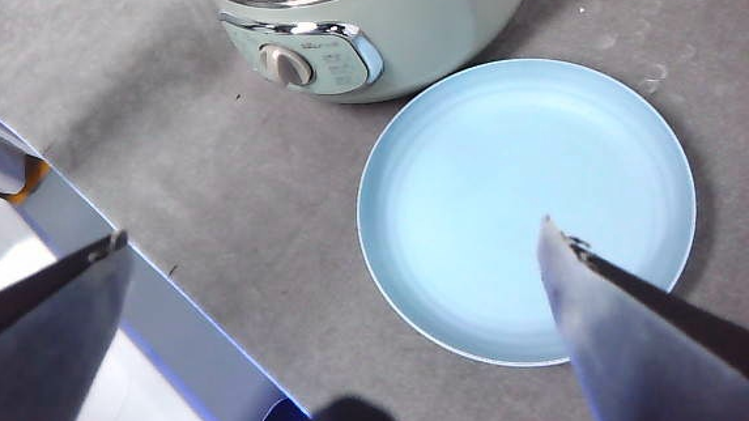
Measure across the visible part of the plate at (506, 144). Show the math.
Actual size ≈ 19.9 cm
Edge pixels: (387, 300), (657, 114)
Apparent size = √((657 - 387)² + (300 - 114)²) = 328 px
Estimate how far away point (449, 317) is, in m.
0.360
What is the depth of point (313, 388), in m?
0.377
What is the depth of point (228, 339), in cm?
42.2
